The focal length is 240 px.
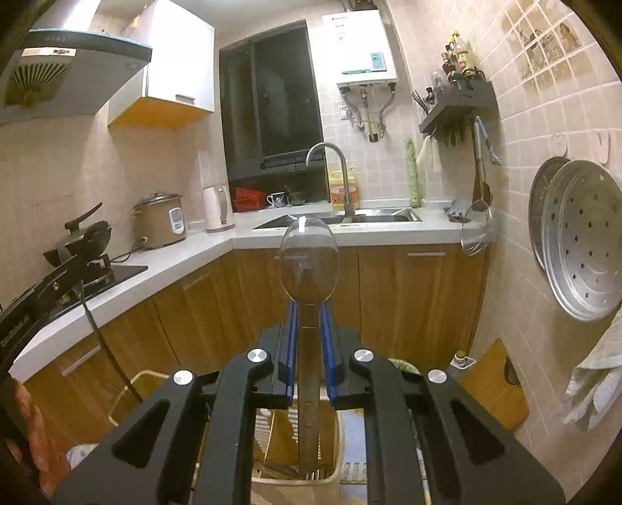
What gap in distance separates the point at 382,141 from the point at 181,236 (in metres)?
1.191

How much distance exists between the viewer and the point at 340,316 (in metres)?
0.952

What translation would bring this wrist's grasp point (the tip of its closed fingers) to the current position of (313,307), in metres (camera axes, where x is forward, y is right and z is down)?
(-0.014, 0.001, -0.010)

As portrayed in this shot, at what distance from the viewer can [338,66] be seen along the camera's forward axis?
3.323ft

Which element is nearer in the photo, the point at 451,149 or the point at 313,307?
the point at 313,307

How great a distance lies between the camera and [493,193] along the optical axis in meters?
0.601

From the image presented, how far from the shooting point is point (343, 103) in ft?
3.904

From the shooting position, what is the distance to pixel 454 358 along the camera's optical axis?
772 millimetres

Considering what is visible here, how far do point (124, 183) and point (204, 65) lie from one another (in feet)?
2.652

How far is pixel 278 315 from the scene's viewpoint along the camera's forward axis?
1035 millimetres

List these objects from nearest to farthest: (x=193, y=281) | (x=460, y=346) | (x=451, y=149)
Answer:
(x=193, y=281)
(x=460, y=346)
(x=451, y=149)

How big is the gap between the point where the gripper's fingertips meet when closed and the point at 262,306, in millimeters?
959

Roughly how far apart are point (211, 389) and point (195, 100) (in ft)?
4.508

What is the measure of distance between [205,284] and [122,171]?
0.811m

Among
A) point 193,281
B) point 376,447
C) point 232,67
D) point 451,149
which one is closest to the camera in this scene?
point 376,447

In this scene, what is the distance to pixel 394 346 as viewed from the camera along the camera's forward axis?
936mm

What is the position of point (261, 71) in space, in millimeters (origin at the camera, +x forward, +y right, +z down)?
(1293, -335, -1266)

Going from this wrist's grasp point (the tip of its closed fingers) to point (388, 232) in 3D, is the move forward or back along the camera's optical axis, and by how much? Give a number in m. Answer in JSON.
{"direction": "forward", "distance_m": 0.659}

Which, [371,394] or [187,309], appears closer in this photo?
[371,394]

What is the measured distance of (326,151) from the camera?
130.4 cm

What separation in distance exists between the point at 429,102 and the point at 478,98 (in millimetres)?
293

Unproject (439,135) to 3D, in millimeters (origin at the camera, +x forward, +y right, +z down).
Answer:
(822, 556, -502)

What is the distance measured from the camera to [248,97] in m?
1.385

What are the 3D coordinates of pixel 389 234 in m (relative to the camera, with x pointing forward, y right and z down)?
(0.789, 0.274, -0.065)

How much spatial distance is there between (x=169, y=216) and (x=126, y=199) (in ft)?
1.059

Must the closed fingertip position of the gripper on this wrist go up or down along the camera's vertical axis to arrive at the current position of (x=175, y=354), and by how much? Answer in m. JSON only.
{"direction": "down", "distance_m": 0.297}

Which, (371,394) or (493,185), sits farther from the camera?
(493,185)
